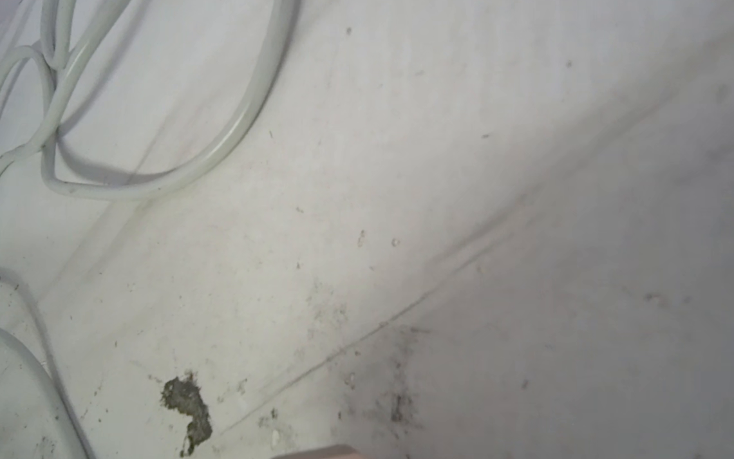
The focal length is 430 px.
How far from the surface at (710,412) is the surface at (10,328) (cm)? Approximately 34.1 cm
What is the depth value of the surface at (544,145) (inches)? Approximately 4.1 in
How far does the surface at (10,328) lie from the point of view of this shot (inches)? Approximately 10.1 in
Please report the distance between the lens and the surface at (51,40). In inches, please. Approximately 11.2 in
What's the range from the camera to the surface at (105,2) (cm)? Approximately 24.6 cm
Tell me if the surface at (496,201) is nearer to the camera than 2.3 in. No
